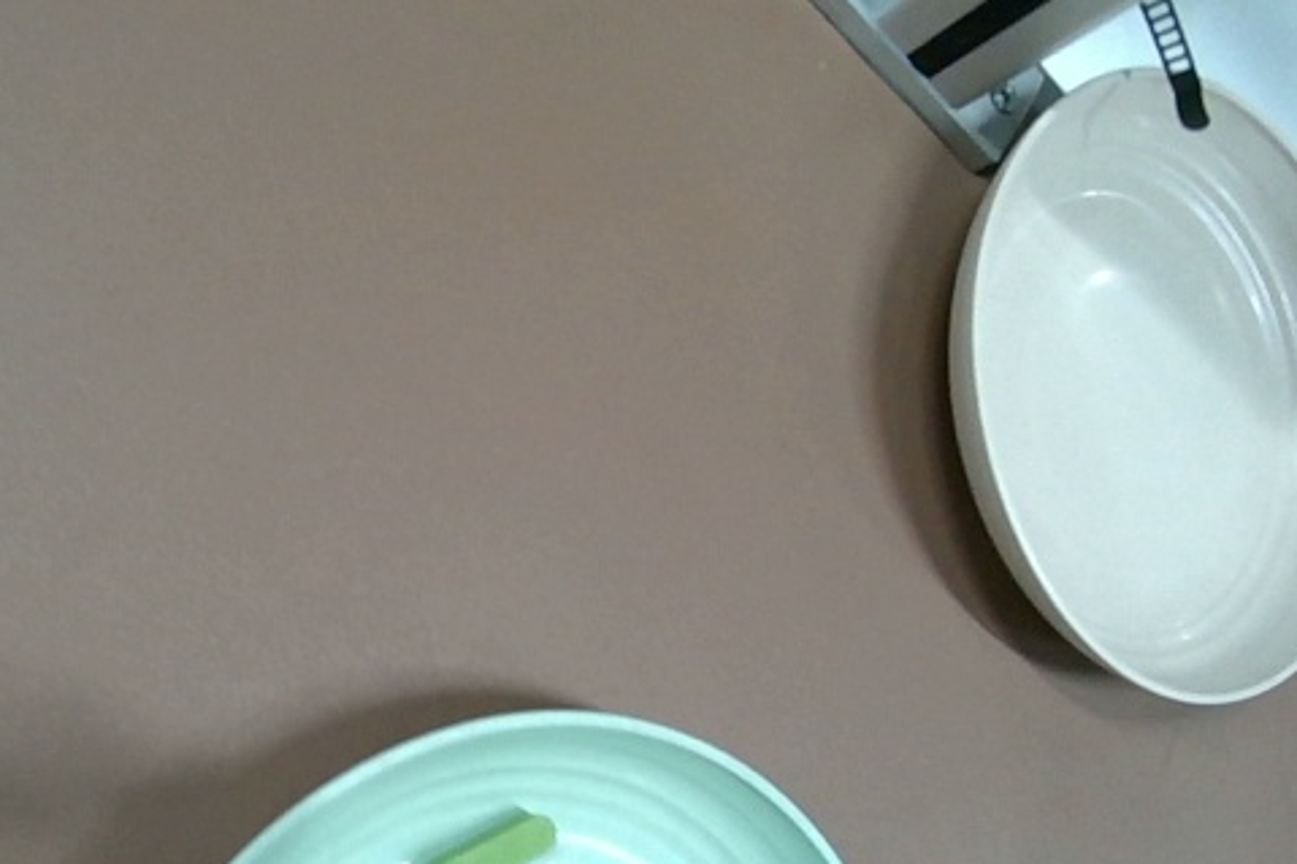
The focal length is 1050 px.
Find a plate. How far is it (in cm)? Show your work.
Pixel: (1154, 293)
Endpoints: (1153, 74), (1153, 689)
Size in pixels = 689 − 74 = 615 px
Actual size ≈ 19.4 cm
Depth = focal length × actual size ÷ size in pixels = 1050 × 19.4 ÷ 615 = 33.1 cm
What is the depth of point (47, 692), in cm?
21.6
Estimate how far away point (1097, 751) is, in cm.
34.0
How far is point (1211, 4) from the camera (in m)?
0.387
